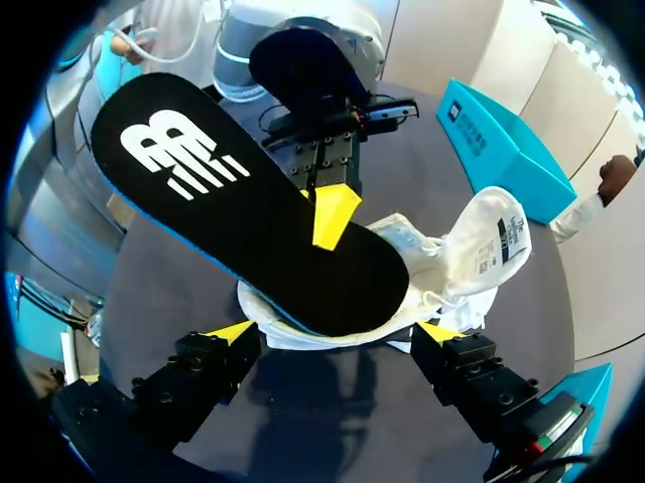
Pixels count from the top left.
**Question:** Tell me the distance from the viewpoint to the shoe at column 475, row 252.
**Answer:** 14.3 cm

**Question:** From the shoe at column 475, row 252, how far is the white logo at column 174, row 146?
**Answer:** 19.6 cm

**Question:** Depth estimate for the white logo at column 174, row 146, please.
**Answer:** 5.6 cm

